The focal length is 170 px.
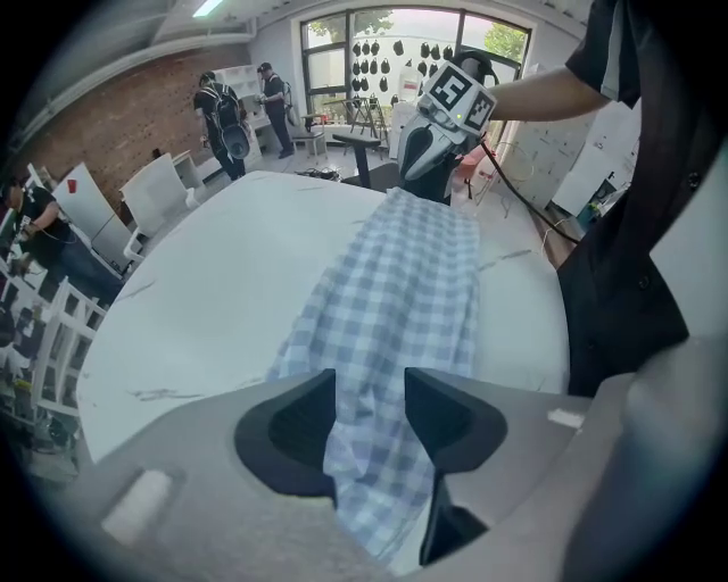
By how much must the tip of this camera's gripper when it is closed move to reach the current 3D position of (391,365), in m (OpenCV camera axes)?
(0.012, 0.014, 0.025)

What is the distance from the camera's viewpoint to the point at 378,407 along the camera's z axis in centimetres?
11.7

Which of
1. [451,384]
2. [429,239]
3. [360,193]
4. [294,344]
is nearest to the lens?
[451,384]

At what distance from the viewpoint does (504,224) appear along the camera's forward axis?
1.549 m

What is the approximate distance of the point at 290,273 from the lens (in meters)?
0.185

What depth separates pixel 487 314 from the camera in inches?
6.40

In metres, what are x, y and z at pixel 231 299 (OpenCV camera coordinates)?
(-0.153, 0.017, 0.164)

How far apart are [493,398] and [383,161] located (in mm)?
2920

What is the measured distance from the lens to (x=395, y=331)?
152 millimetres

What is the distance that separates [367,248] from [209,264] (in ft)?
0.730

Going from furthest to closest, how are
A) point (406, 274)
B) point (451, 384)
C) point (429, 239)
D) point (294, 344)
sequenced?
point (429, 239)
point (406, 274)
point (294, 344)
point (451, 384)

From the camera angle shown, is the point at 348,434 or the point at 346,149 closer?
the point at 348,434

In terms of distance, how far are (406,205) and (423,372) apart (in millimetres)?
249

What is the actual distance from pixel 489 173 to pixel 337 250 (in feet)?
8.865

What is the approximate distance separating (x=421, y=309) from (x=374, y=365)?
0.070 metres

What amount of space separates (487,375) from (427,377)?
9.1cm

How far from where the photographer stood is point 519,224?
1.579 meters

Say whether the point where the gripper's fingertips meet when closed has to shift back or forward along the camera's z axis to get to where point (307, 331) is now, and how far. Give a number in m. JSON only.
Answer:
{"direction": "forward", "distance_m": 0.032}

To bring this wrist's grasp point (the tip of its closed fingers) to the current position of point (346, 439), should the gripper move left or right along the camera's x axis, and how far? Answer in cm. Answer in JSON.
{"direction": "left", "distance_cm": 2.4}

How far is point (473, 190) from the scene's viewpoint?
1.832 metres

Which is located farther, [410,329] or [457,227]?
[457,227]

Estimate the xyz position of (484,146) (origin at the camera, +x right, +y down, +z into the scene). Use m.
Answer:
(0.206, -0.246, 0.218)

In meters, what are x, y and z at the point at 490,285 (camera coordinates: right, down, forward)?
(0.150, 0.001, 0.183)

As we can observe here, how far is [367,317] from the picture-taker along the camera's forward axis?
15.7 centimetres

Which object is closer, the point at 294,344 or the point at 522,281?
the point at 294,344

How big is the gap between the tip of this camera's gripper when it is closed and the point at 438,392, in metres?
0.045

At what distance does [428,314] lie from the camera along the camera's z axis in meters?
0.162
